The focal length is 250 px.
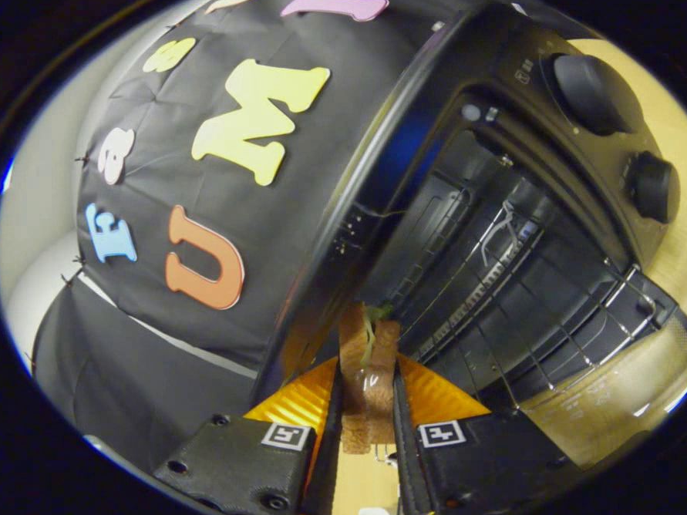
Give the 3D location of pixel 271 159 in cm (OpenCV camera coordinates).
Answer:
(-16.1, -24.3, 49.7)

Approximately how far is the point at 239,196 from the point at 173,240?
0.291m

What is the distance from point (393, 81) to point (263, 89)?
293mm

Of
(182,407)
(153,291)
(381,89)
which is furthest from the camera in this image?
(153,291)

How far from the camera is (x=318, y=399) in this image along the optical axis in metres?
0.093

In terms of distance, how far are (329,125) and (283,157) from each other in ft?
0.408

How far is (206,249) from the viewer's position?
610 mm

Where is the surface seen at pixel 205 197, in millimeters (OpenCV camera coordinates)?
(-353, -175, 558)

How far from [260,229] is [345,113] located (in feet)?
1.128

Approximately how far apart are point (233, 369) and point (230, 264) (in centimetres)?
46.7

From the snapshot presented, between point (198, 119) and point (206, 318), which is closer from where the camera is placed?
point (198, 119)

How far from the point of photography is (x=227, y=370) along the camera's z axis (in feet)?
2.449

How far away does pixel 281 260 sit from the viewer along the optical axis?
0.584m

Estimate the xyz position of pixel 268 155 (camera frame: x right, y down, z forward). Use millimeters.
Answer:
(-167, -255, 494)

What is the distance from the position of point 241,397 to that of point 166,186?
79.3cm

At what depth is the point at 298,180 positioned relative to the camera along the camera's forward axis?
506 mm

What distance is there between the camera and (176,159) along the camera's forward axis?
53.5 centimetres

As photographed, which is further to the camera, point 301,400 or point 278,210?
point 278,210

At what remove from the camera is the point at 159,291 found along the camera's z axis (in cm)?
70.5

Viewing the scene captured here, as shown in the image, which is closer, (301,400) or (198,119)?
(301,400)

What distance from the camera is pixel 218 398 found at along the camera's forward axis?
0.646 metres

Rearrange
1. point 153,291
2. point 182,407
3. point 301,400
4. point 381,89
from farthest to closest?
point 153,291, point 182,407, point 381,89, point 301,400

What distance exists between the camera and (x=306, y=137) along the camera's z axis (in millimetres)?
467
